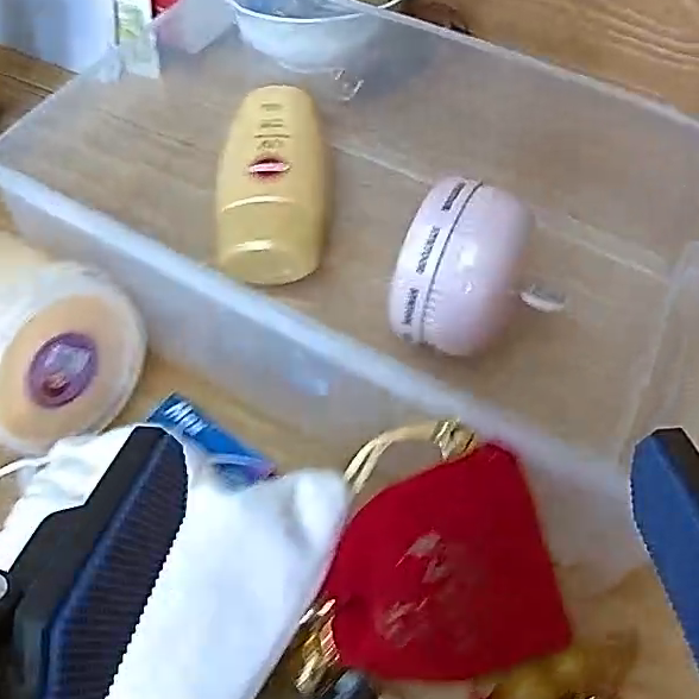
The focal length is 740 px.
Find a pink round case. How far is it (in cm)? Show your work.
Location: (461, 266)
Edge pixels: (436, 352), (487, 184)
Size in pixels = √((487 - 436)² + (352 - 184)²) = 176 px
True size ≈ 5.9 cm
Distance = focal length × true size / size in pixels = 740 × 5.9 / 176 = 24.8 cm
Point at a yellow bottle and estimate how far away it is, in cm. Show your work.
Location: (271, 205)
Edge pixels: (215, 183), (332, 188)
Size in pixels = √((332 - 215)² + (188 - 183)²) = 117 px
True size ≈ 4.9 cm
Distance = focal length × true size / size in pixels = 740 × 4.9 / 117 = 31.0 cm
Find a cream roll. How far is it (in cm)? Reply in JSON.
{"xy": [37, 341], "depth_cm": 20.9}
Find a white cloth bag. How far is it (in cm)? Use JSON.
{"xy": [209, 638], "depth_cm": 16.0}
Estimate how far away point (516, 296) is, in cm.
24.6
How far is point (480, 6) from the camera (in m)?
0.405
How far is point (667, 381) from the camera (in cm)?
26.2
